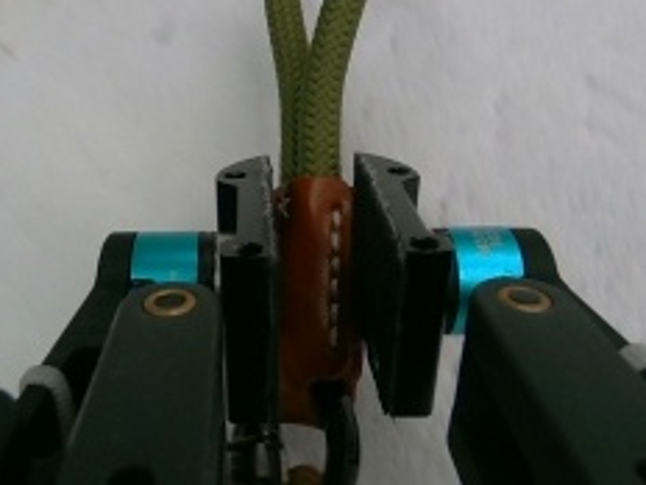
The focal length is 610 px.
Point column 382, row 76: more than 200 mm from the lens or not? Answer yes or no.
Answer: no
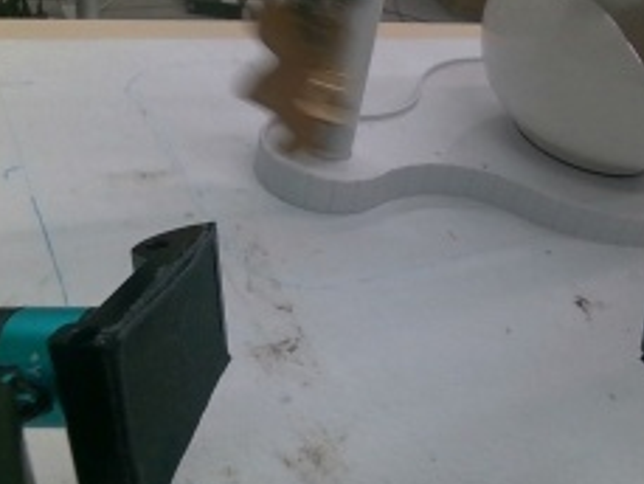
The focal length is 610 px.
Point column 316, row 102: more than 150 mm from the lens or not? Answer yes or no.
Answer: yes
